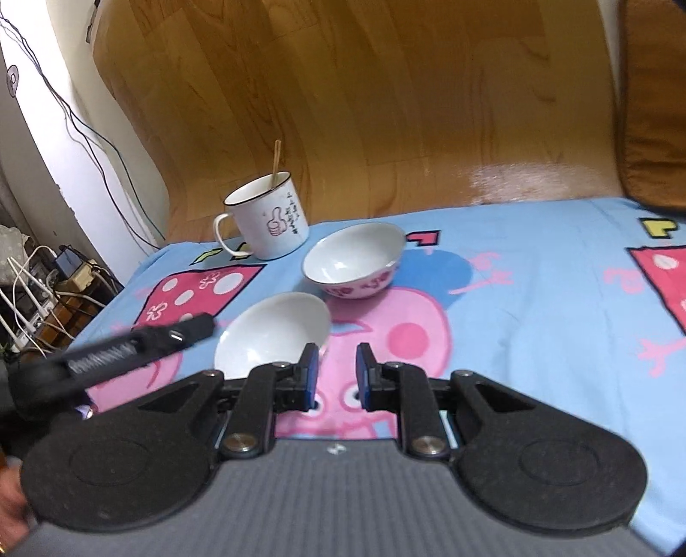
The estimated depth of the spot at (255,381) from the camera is 8 centimeters.
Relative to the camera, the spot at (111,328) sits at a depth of 40 centimeters.
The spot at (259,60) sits 36 centimeters from the camera.
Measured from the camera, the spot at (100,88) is 44 centimeters away.
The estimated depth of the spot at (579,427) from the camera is 5 centimeters.
